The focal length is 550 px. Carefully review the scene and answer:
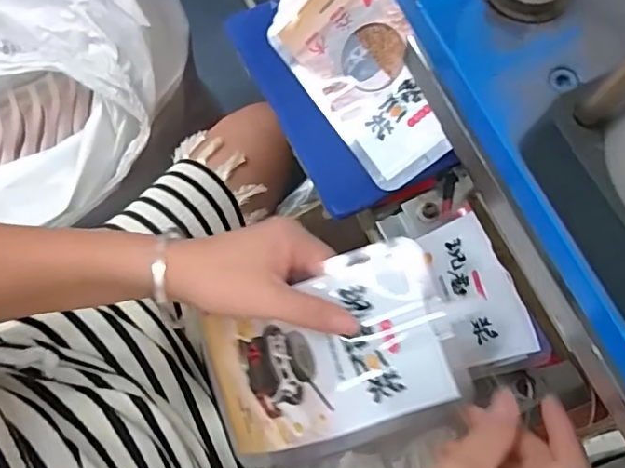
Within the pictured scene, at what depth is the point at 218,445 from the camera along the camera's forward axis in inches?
19.35

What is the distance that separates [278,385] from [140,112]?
17.06 inches

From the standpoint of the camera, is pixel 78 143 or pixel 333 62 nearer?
pixel 333 62

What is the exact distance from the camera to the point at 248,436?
35.3 cm

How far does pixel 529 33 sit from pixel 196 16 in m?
1.152

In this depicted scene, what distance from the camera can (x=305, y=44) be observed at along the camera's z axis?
0.434m

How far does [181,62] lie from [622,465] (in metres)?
0.640

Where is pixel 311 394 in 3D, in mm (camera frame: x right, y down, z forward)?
(-1, 98, 334)

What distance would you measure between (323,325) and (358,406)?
0.053 m

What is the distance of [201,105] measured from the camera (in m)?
0.865

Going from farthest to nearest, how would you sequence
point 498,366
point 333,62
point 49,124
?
point 49,124 > point 333,62 > point 498,366

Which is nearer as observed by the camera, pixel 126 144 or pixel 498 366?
pixel 498 366

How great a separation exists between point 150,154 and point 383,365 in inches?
22.77

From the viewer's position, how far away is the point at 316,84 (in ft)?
1.406

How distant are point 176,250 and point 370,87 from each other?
0.197m

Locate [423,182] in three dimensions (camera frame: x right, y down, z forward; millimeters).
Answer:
(85, -39, 423)

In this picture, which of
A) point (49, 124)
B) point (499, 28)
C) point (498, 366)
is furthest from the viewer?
point (49, 124)

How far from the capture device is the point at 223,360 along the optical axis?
361 mm

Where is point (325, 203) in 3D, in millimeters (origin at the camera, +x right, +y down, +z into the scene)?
(10, -23, 416)

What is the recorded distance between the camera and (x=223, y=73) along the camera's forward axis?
1238 mm

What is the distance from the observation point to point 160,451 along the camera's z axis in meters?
0.407

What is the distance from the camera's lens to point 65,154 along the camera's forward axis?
0.684 metres
